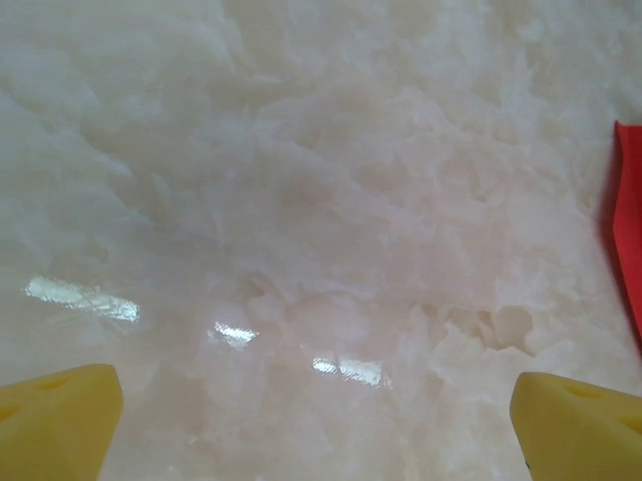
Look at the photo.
distance from camera to the surface at (x=200, y=104)?
Options: 0.135 m | 0.067 m | 0.190 m | 0.095 m
Answer: 0.190 m
the depth at the surface at (x=599, y=39)?
Options: 0.157 m | 0.289 m
Answer: 0.289 m
Let me know the depth of the surface at (x=468, y=414).
Options: 0.132 m | 0.210 m | 0.334 m | 0.083 m
Answer: 0.210 m
How far does the camera sit from the surface at (x=82, y=256)?
Options: 0.049 m | 0.302 m | 0.165 m | 0.090 m
Answer: 0.165 m
Could you estimate how far the surface at (x=235, y=77) is from the camera?
Options: 0.285 m | 0.198 m
Answer: 0.198 m
